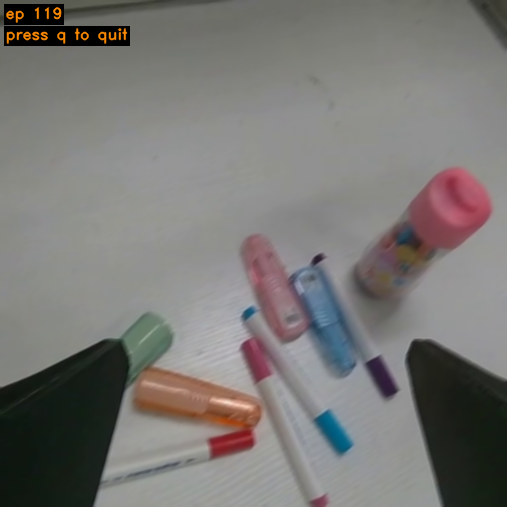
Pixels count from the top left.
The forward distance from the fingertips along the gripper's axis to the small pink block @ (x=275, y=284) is 0.15 m.
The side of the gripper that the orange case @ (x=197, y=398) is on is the left.
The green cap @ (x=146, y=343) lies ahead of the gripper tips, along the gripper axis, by 0.10 m.
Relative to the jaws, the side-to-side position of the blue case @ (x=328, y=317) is 0.04 m to the right.
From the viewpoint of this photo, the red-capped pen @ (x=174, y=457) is 0.30 m away.
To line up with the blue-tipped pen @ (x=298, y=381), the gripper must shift right.
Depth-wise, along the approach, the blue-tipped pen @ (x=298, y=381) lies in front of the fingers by 0.08 m.
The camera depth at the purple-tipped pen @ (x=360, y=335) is 0.36 m.
